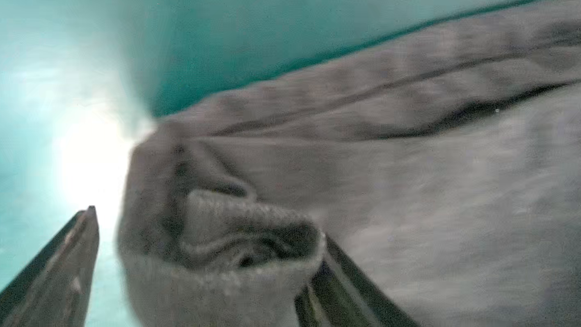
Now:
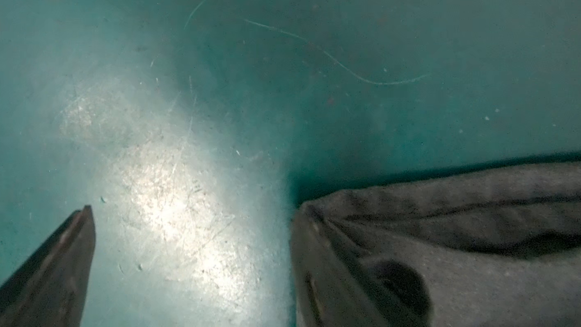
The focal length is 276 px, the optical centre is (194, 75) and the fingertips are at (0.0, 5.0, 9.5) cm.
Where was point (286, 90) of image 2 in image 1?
out of view
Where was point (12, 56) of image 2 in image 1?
out of view
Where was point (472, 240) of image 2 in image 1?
[376, 129]
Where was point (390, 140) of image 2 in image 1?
[290, 14]
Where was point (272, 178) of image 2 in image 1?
[137, 100]
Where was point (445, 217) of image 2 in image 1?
[345, 107]
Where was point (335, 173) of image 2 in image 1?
[220, 74]
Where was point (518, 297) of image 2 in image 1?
[426, 190]
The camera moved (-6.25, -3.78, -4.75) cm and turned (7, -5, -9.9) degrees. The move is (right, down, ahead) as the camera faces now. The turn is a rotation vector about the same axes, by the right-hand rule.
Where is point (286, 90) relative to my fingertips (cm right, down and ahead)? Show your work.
In image 1: out of view, so can't triangulate
Depth by eye ≈ 16.2 cm
Right of the camera = (x - centre x) · depth / focal length = (286 - 194) · 16.2 / 276 = 5.4 cm
Down from the camera = (y - centre y) · depth / focal length = (90 - 75) · 16.2 / 276 = 0.9 cm
Offset = (right, down, depth) - fingertips = (5.4, 0.9, 16.2) - (0.0, 5.0, 9.5) = (5.4, -4.1, 6.7) cm
Is that point where the fingertips would close? no
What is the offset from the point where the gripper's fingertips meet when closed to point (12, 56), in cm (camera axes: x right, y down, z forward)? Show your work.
In image 1: out of view, so can't triangulate
Depth by eye ≈ 17.5 cm
Right of the camera = (x - centre x) · depth / focal length = (12 - 194) · 17.5 / 276 = -11.5 cm
Down from the camera = (y - centre y) · depth / focal length = (56 - 75) · 17.5 / 276 = -1.2 cm
Offset = (right, down, depth) - fingertips = (-11.5, -1.2, 17.5) - (0.0, 5.0, 9.5) = (-11.5, -6.2, 8.0) cm
Is that point where the fingertips would close? no
